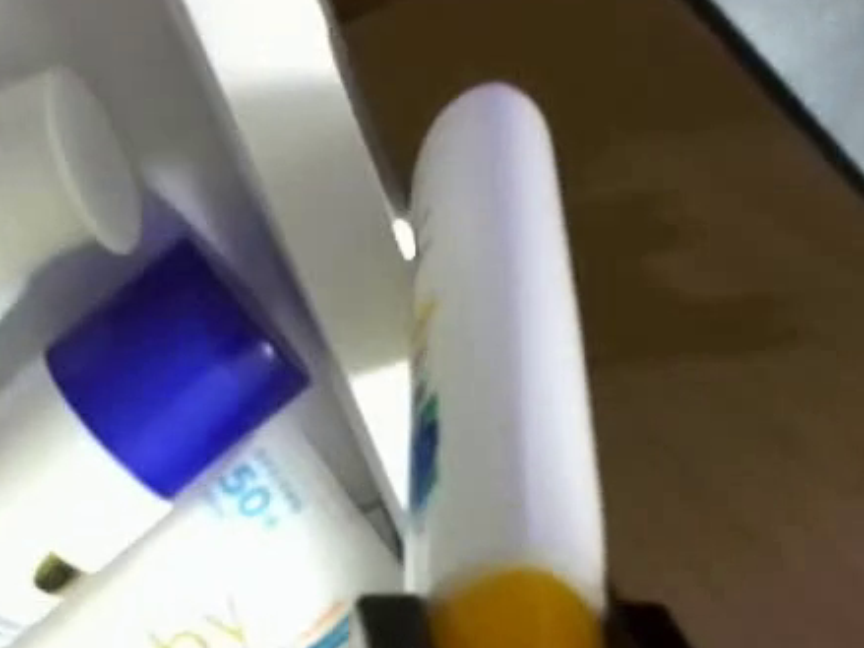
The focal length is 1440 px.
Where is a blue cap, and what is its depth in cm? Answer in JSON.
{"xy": [168, 369], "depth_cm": 25.1}
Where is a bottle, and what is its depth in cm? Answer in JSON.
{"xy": [38, 491], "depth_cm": 25.4}
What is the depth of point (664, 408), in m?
0.449
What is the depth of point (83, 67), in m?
0.245
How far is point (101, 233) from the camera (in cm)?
24.5
